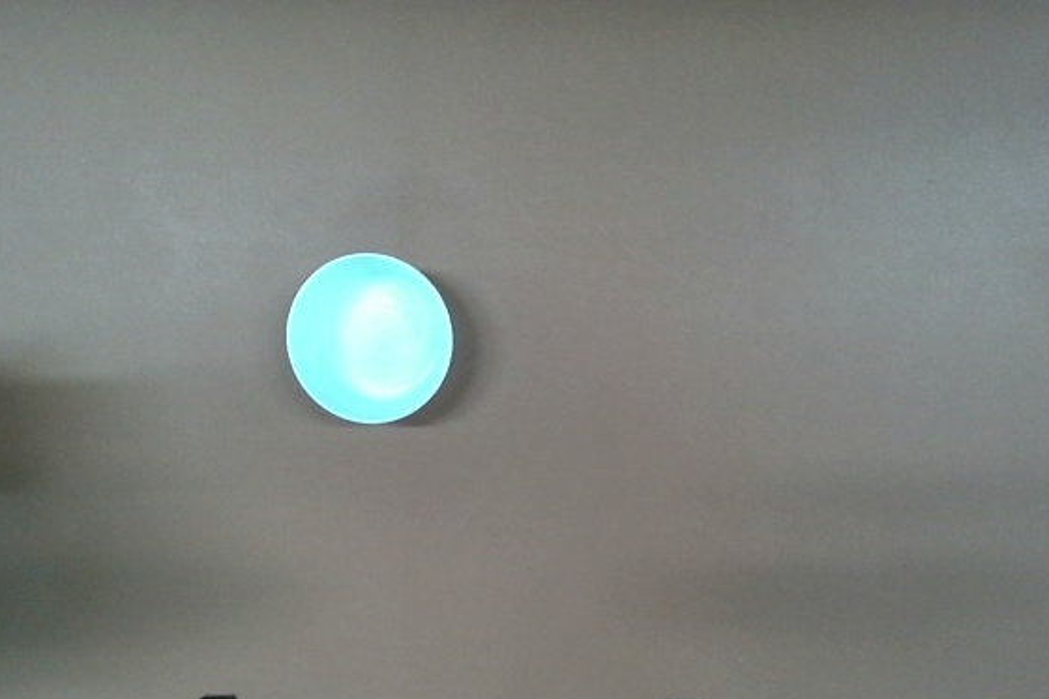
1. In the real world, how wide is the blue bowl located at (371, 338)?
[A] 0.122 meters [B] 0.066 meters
[A]
